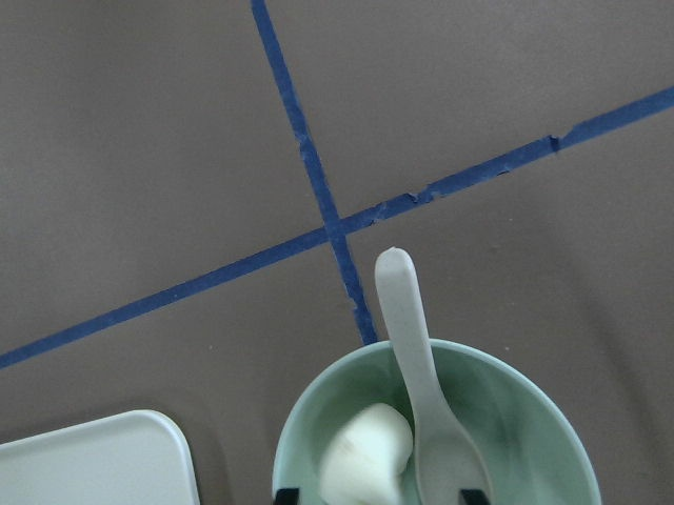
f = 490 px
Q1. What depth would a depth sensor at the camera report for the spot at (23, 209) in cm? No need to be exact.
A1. Somewhere near 36 cm.

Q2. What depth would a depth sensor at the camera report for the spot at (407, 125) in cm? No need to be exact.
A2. Somewhere near 28 cm.

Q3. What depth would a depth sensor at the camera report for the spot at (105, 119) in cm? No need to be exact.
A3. Somewhere near 35 cm.

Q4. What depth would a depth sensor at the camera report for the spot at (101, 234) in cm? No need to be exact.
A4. Somewhere near 34 cm.

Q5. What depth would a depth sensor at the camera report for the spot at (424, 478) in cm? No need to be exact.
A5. Somewhere near 24 cm.

